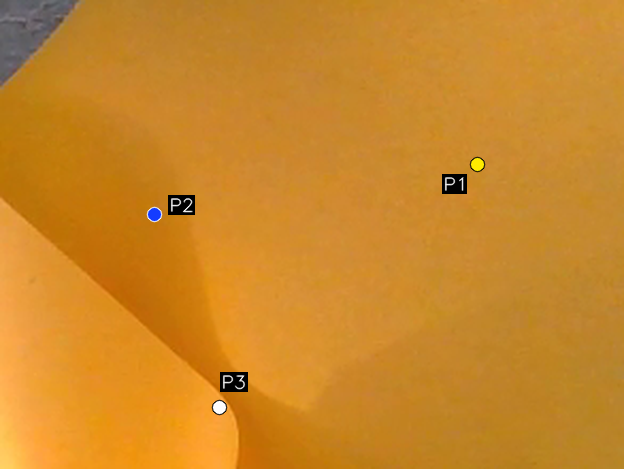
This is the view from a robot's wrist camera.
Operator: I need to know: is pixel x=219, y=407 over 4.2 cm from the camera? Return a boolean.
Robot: true
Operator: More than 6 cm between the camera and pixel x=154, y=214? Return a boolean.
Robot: true
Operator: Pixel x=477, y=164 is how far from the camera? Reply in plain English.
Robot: In this image, the depth of pixel x=477, y=164 is roughly 9.1 cm.
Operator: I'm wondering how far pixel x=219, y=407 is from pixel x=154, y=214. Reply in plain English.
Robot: distance from pixel x=154, y=214 to pixel x=219, y=407 is roughly 2.7 cm
